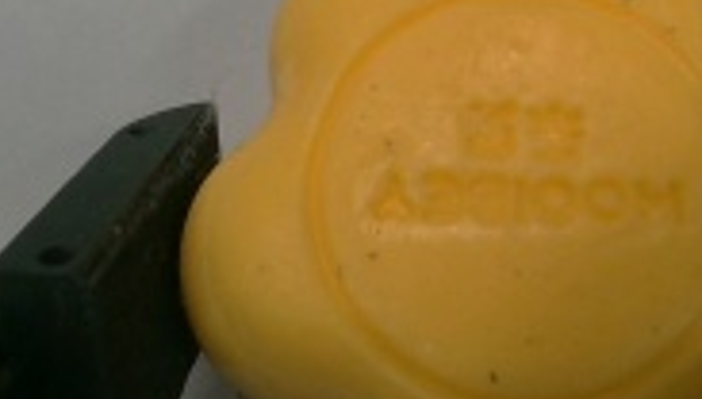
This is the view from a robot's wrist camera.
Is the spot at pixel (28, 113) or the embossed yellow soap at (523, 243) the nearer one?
The embossed yellow soap at (523, 243)
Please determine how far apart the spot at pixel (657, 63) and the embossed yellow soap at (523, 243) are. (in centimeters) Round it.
2 cm
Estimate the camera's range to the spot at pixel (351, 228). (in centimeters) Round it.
6 cm
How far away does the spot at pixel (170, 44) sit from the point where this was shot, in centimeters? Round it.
12 cm
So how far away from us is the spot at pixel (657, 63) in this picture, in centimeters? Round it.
7 cm
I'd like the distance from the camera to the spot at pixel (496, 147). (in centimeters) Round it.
6 cm
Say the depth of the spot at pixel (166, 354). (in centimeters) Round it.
8 cm
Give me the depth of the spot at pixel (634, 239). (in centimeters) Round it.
6 cm
